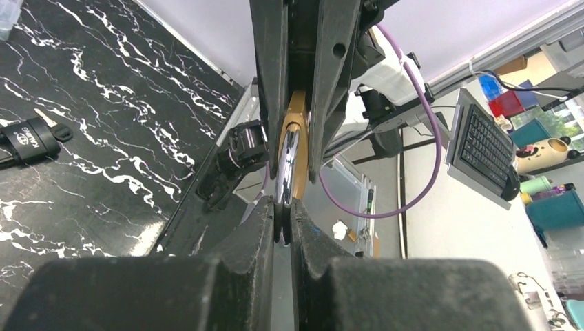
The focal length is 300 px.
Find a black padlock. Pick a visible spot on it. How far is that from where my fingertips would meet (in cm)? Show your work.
Where the fingertips would meet: at (281, 203), depth ~ 14.9 cm
Black padlock: at (27, 134), depth ~ 41.0 cm
Ahead = object depth - fingertip depth = 41.0 - 14.9 = 26.1 cm
Right of the fingertips ~ -36.0 cm
Down from the fingertips ~ -6.5 cm
Straight-line distance = sqrt(ahead**2 + right**2 + down**2) = sqrt(26.1**2 + (-36.0)**2 + (-6.5)**2) = 44.9 cm
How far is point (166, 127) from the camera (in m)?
0.60
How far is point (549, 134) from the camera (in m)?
2.47
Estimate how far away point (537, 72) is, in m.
3.00
